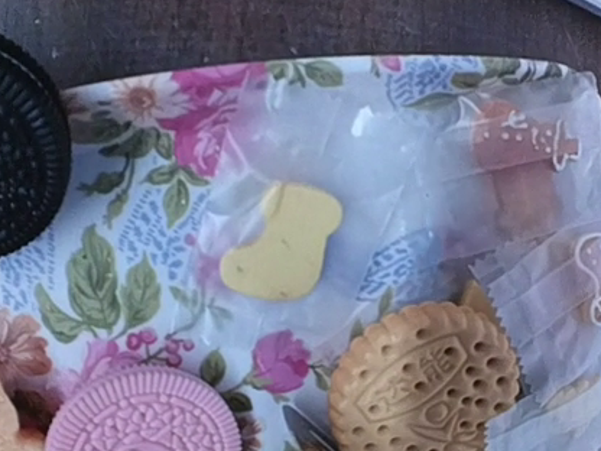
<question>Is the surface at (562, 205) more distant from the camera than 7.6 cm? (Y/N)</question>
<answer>Y</answer>
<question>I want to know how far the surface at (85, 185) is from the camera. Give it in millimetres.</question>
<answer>95 mm</answer>
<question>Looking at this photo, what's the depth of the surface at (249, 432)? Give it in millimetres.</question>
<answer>111 mm</answer>
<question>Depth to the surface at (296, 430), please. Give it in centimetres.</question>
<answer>10.6 cm</answer>
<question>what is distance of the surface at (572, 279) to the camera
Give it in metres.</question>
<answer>0.110 m</answer>
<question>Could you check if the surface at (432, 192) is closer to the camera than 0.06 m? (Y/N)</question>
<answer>N</answer>
